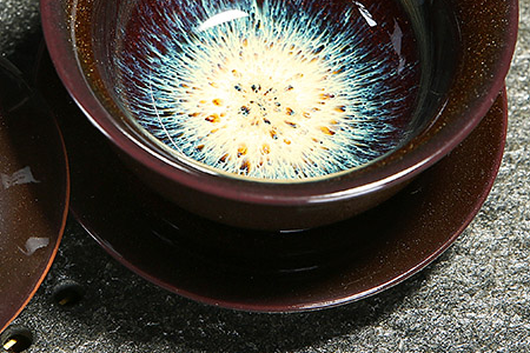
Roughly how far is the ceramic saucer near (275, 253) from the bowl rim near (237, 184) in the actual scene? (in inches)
about 1.4 inches
